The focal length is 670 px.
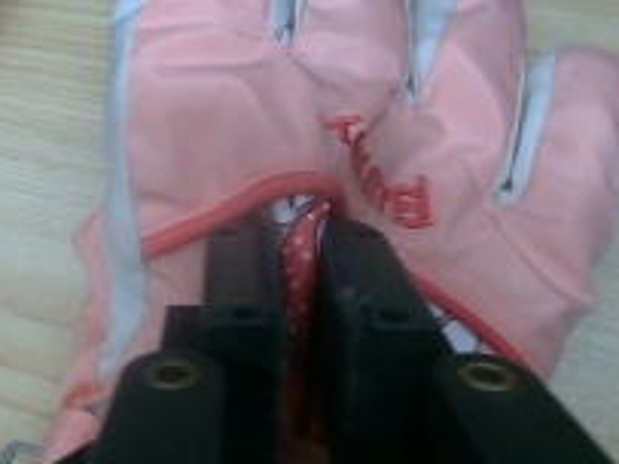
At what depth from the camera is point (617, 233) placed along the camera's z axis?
0.513ft

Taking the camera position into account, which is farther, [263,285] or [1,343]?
[1,343]

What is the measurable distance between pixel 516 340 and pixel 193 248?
0.178ft

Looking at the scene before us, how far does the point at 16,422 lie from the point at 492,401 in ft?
0.337

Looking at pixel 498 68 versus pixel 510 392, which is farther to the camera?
pixel 498 68

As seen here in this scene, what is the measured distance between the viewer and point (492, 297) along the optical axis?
0.116 meters

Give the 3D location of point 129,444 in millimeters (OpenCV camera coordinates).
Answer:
(-16, 19, 58)

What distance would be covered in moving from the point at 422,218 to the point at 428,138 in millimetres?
17

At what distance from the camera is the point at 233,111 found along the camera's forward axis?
11.1 cm

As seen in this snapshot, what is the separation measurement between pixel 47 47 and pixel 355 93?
0.100 meters

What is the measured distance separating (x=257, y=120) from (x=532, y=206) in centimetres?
5.2

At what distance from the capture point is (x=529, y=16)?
0.186 m

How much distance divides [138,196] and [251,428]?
0.157ft

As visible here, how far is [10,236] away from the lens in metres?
0.150

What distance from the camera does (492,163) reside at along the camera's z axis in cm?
12.6

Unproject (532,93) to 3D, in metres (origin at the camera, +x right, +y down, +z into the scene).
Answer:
(0.044, -0.028, 0.141)

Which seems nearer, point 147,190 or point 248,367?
point 248,367

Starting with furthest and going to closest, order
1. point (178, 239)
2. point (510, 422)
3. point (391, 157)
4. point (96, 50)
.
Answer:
1. point (96, 50)
2. point (391, 157)
3. point (178, 239)
4. point (510, 422)

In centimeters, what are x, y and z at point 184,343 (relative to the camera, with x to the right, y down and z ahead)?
(-1.6, 1.4, 8.1)

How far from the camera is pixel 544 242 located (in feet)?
0.398

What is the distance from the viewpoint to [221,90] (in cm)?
11.2

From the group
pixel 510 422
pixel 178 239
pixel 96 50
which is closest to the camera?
pixel 510 422

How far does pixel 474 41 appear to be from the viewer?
139mm
